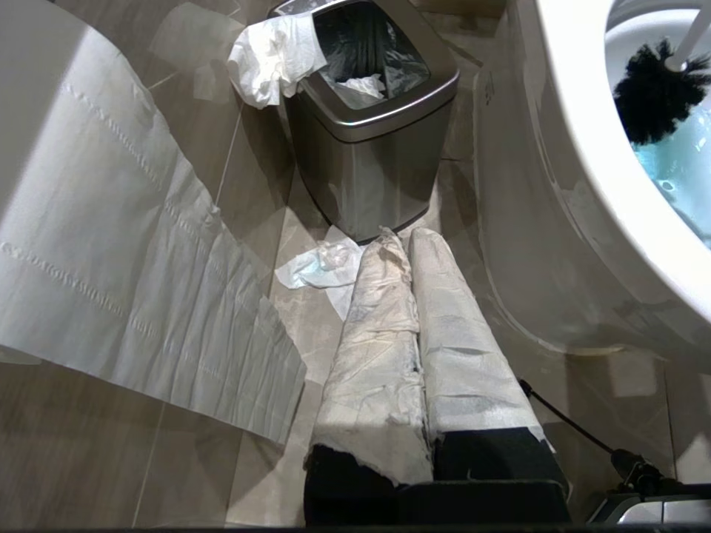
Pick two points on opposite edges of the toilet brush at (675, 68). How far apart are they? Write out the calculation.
True span ≈ 8.8 cm
Edge pixels: (648, 44), (706, 95)
Span in pixels = sqrt((706 - 648)^2 + (95 - 44)^2) = 77 px
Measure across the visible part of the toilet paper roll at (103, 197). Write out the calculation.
True span ≈ 10.4 cm
Edge pixels: (54, 362), (139, 81)
Span in pixels = sqrt((139 - 54)^2 + (362 - 81)^2) = 294 px
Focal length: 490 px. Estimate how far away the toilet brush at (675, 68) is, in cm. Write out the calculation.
Depth = focal length * true span / span in pixels = 490 * 8.8 / 77 = 56.0 cm
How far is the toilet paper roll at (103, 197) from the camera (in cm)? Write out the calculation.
Depth = focal length * true span / span in pixels = 490 * 10.4 / 294 = 17.3 cm
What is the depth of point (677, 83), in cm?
53.1
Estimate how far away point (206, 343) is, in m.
0.284
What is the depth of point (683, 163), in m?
0.585
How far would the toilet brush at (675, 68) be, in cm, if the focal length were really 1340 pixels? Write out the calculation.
Depth = focal length * true span / span in pixels = 1340 * 8.8 / 77 = 153.1 cm
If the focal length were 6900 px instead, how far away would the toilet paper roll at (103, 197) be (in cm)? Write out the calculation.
Depth = focal length * true span / span in pixels = 6900 * 10.4 / 294 = 244.1 cm
